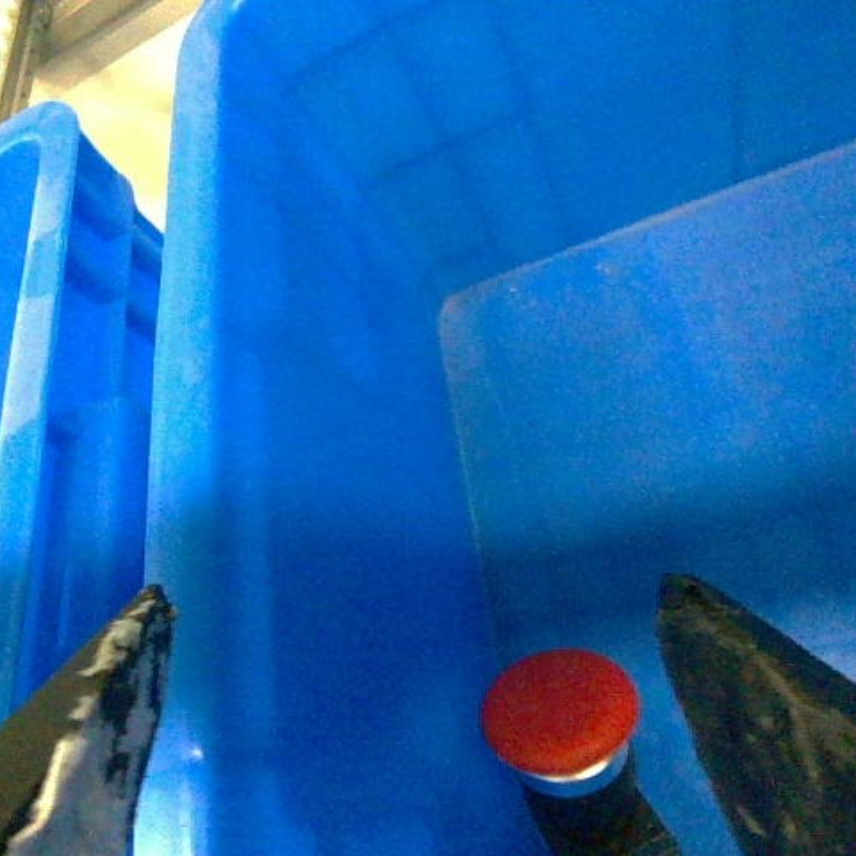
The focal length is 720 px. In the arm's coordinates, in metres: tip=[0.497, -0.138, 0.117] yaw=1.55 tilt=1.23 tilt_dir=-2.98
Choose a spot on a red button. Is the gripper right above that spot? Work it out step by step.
Red button: pixel (562, 716)
Where the gripper would land: (518, 696)
Offset right in the picture ≈ 0.008 m
Offset up in the picture ≈ -0.005 m
Picture right, in the arm's axes = (cos(yaw), sin(yaw)) = (cos(1.55), sin(1.55)) = (0.021, 1.000)
Picture up, in the arm's axes = (-sin(yaw), cos(yaw)) = (-1.000, 0.021)
Move = offset right · picture right + offset up · picture up = 0.008 · (0.021, 1.000) + (-0.005) · (-1.000, 0.021) = (0.005, 0.008) m
New position = tip + move = (0.497, -0.138) + (0.005, 0.008) = (0.502, -0.130) m
Length of the move = √(0.005² + 0.008²) = 0.009 m
Lined up (within 0.02 m)? 0.009 < 0.02, so yes
